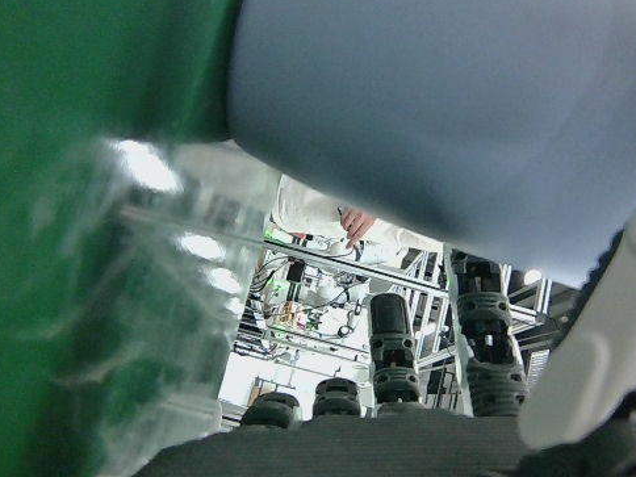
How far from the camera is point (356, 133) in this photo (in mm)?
135

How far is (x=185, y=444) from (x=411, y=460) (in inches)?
1.57

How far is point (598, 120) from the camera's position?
0.12 m

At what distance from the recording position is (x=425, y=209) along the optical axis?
0.14 metres

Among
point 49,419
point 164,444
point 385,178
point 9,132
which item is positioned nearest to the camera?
point 9,132

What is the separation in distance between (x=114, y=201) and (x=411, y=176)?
6.6 centimetres

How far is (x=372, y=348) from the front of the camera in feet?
0.78

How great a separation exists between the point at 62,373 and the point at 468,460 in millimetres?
63

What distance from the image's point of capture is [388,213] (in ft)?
0.50

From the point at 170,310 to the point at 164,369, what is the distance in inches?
0.75

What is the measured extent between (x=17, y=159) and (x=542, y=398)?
0.223 ft

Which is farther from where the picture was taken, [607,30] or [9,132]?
[607,30]

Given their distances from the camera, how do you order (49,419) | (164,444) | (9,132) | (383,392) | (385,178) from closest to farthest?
(9,132)
(49,419)
(385,178)
(164,444)
(383,392)

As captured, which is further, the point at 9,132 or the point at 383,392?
the point at 383,392

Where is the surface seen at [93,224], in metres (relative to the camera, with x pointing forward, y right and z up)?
(0.089, -0.032, 0.002)

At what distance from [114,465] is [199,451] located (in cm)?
3.9

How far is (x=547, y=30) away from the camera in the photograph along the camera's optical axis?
0.386ft

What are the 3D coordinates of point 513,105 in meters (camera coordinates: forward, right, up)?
(0.119, 0.039, 0.026)

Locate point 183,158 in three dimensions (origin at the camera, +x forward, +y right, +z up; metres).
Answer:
(0.122, -0.026, 0.016)

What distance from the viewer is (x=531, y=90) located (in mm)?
118

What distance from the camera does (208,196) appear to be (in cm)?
15.3

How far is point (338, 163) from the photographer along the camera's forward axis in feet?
0.47

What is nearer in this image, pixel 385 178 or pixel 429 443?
pixel 429 443
